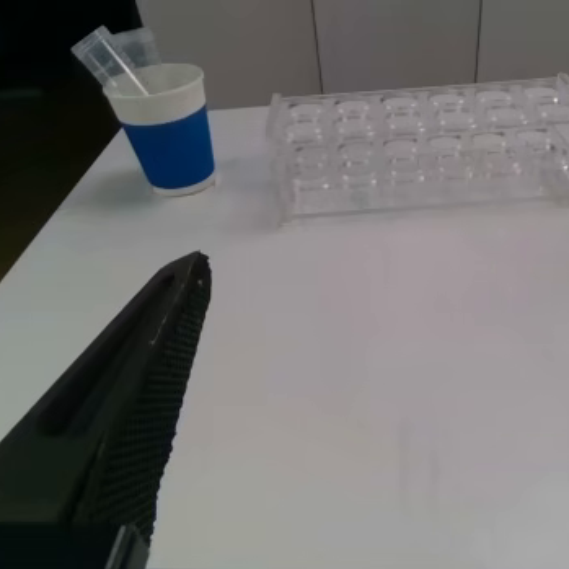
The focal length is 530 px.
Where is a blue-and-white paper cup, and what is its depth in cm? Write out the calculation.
Location: (162, 116)
Opposite edges: (146, 67), (204, 187)
Span in pixels = sqrt((204 - 146)**2 + (187 - 67)**2) = 133 px
Physical span ~ 10.8 cm
Distance from the camera = focal length * physical span / span in pixels = 530 * 10.8 / 133 = 43.0 cm
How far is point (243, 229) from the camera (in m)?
0.414
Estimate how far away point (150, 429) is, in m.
0.086
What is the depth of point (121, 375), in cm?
8.3
